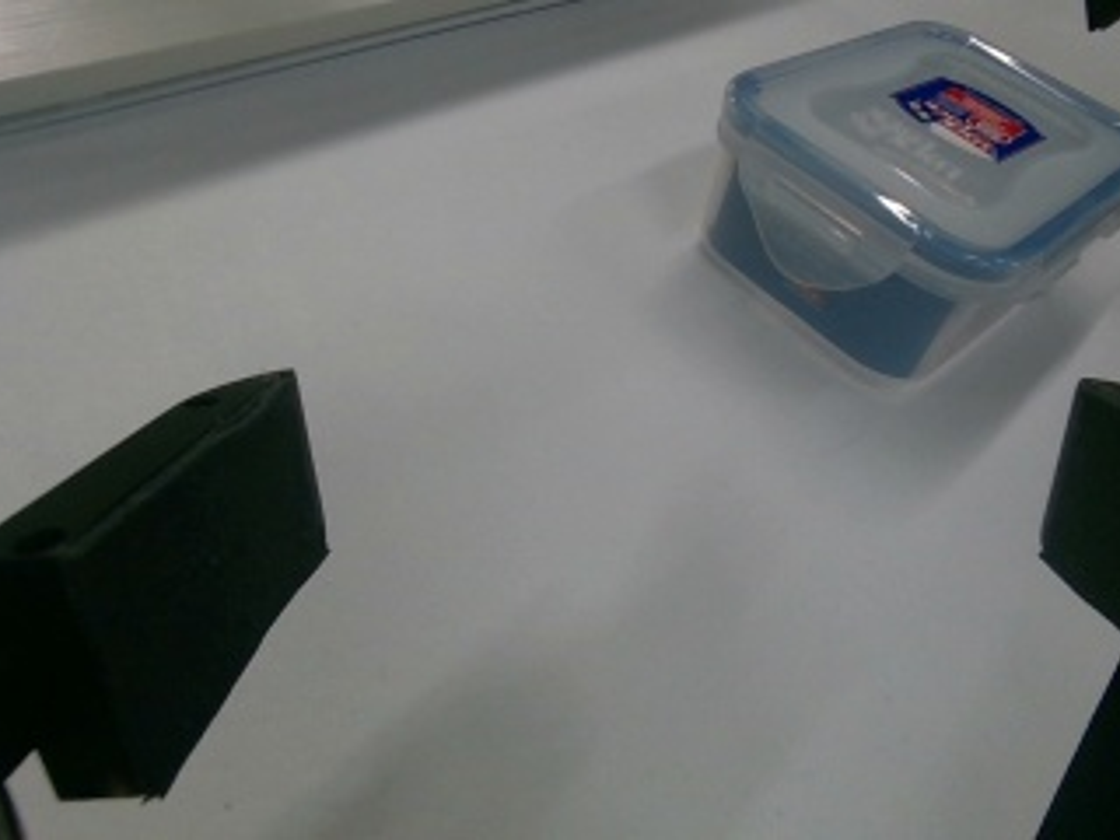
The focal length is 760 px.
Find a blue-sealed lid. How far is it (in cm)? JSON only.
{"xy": [971, 162], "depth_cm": 19.5}
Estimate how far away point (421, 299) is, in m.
0.200
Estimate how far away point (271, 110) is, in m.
0.240
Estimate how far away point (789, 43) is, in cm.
35.1
